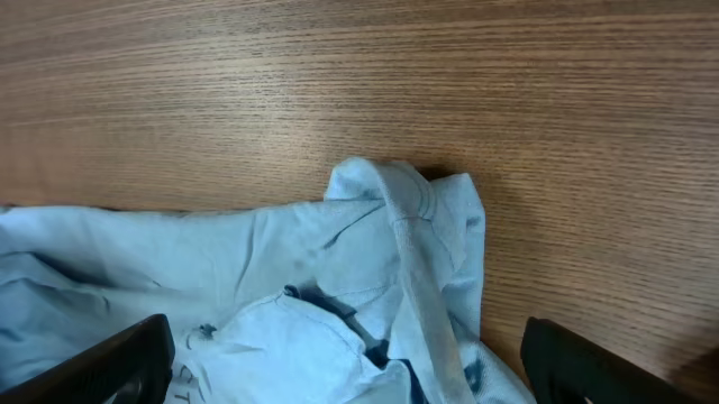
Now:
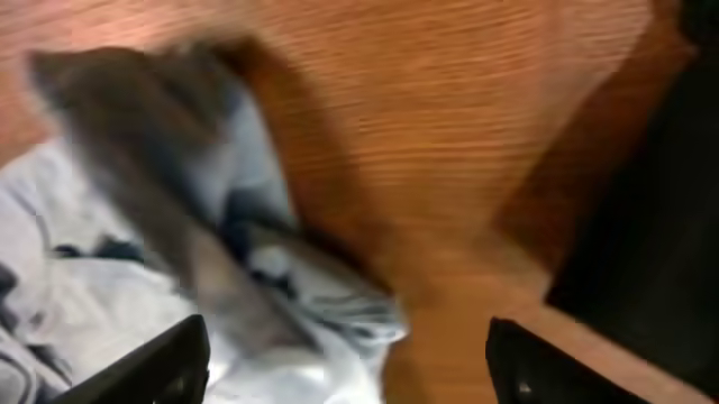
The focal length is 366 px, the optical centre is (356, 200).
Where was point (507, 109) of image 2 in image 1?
[714, 290]
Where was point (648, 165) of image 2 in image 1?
out of view
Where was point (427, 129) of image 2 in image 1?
[629, 284]
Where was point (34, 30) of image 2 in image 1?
[320, 122]
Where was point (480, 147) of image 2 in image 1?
[676, 312]
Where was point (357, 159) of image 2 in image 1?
[554, 288]
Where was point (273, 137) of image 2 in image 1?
[484, 250]
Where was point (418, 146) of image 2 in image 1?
[615, 294]
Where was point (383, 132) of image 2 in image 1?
[586, 275]
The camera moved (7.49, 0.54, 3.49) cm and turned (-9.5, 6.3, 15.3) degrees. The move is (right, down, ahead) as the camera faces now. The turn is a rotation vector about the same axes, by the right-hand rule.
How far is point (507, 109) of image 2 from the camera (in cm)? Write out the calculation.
In image 1: (714, 290)
Lens distortion: small
Corrected for the turn = (714, 290) rotated by (9.5, -6.3, -15.3) degrees = (643, 141)
Shift in x = 643 - 507 = 136 px
Pixels from centre = 643 - 356 = 287 px
Depth = (focal length · move right - pixels from centre · move ahead) / shift = (366 · 7.49 - 287 · 3.49) / 136 = (2741.34 - 1001.63) / 136 = 1739.71 / 136 = 12.8 cm
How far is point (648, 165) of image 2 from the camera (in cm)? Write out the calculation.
In image 1: out of view, so can't triangulate
Depth by eye ≈ 10.9 cm
